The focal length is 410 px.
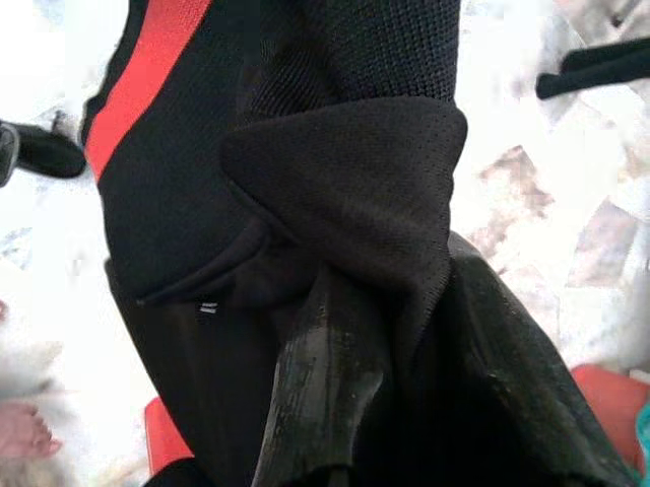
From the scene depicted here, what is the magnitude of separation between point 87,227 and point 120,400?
342 millimetres

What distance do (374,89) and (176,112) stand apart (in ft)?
0.34

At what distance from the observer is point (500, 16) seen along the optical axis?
947 mm

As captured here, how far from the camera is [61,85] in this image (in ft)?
2.20

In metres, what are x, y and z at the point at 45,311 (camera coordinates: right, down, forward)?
(-0.508, 0.132, 0.726)

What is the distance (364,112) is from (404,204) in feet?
0.05

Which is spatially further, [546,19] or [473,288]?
[546,19]

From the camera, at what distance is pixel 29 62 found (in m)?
0.65

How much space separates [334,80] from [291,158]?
1.6 centimetres

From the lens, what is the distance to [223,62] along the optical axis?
0.13 metres

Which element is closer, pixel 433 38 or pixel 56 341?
pixel 433 38

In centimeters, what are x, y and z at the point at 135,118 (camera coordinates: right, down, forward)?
(-7.4, -4.7, 15.7)

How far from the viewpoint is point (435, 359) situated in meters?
0.06

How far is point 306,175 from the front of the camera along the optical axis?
66mm

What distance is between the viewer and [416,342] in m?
0.06

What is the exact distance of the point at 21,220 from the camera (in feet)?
2.28

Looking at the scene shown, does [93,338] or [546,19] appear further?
[546,19]

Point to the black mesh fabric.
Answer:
(345,194)
